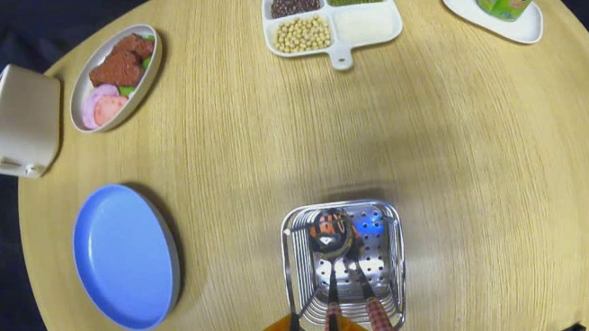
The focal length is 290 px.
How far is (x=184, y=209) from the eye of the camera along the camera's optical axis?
12.26 inches

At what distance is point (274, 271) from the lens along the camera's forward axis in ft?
0.872

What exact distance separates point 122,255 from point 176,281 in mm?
115

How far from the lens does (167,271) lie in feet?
0.971

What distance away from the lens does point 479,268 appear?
213 mm

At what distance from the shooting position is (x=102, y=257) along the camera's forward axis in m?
0.332

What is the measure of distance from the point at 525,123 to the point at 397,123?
138mm

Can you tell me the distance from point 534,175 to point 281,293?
283mm

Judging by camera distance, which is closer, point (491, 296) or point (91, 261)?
point (491, 296)

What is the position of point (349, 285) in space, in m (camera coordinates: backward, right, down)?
(-0.231, 0.047, 0.118)

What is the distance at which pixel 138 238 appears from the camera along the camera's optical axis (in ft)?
1.047

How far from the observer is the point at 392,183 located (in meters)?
0.253

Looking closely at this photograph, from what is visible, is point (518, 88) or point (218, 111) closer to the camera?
point (518, 88)

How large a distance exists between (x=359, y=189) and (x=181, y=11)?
16.89 inches

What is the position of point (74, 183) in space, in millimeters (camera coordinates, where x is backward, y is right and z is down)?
(-388, -366, 18)

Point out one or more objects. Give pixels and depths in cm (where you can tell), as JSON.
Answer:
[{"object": "blue plate", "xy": [124, 256], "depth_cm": 32.2}, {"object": "white toaster", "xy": [20, 121]}, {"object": "wire cutlery holder", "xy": [295, 261]}, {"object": "fork", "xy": [379, 319]}, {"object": "spoon", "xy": [331, 234]}]

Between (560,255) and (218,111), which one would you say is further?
(218,111)

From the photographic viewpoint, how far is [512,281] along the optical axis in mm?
200
